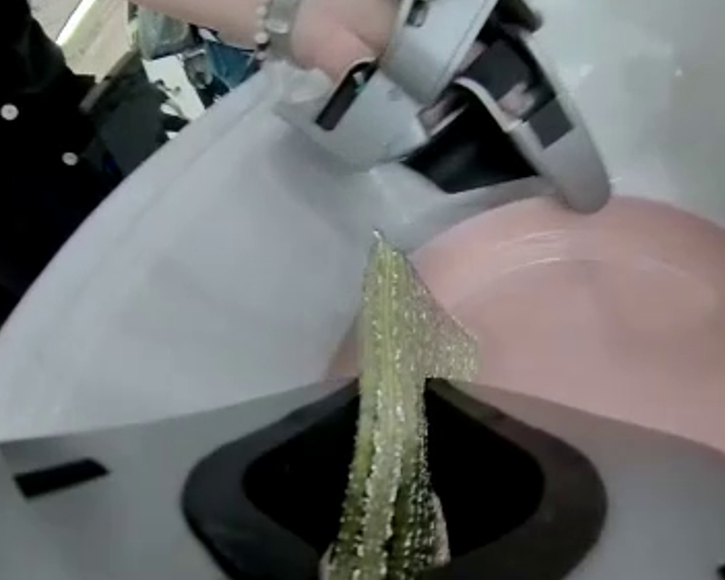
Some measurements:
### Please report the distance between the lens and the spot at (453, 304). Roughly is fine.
approx. 19 cm

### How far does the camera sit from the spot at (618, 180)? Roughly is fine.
approx. 18 cm

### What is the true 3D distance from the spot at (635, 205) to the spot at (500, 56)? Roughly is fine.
approx. 12 cm

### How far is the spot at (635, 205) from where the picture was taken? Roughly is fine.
approx. 14 cm

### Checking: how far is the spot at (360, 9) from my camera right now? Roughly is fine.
approx. 12 cm

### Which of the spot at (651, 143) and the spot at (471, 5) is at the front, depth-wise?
the spot at (471, 5)

